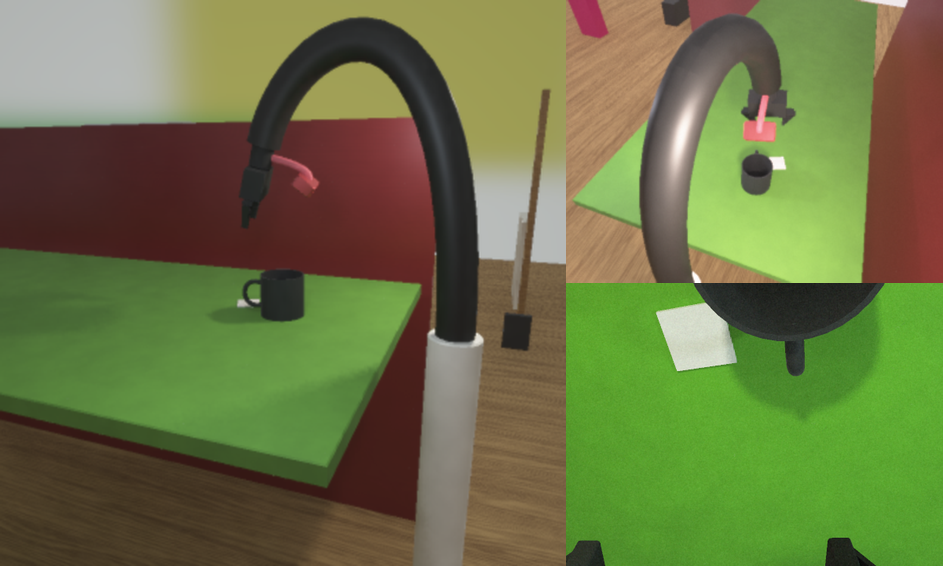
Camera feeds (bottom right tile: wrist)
A string stretched from the point at [774, 429] to the tile near [696, 336] would measure 10 centimetres.
A string stretched from the point at [631, 350] to the point at [686, 316] would measure 5 centimetres.
A string stretched from the point at [915, 325] to the point at [775, 503] would measure 21 centimetres.
